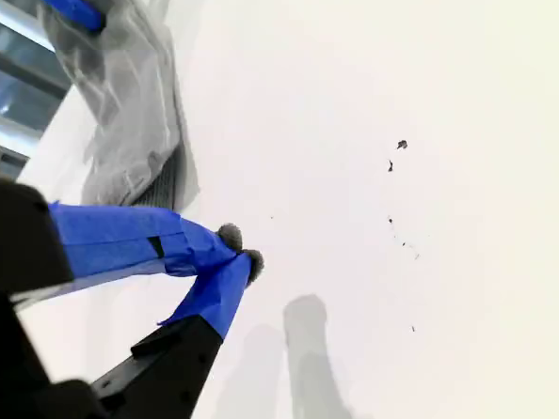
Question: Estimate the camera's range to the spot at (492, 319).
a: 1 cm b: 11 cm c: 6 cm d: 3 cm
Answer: b

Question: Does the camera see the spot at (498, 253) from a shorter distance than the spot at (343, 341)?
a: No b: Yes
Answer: b

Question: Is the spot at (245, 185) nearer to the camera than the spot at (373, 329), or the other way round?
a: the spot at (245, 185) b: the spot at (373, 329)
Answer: b

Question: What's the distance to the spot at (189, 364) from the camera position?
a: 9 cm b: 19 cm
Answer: a

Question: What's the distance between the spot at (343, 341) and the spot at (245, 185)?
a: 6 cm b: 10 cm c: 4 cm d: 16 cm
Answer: b

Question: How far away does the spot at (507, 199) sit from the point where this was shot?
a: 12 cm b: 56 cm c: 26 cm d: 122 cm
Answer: a

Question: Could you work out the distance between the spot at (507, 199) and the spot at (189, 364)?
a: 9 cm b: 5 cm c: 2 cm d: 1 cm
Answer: a

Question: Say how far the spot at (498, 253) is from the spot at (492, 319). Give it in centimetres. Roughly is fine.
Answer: 2 cm

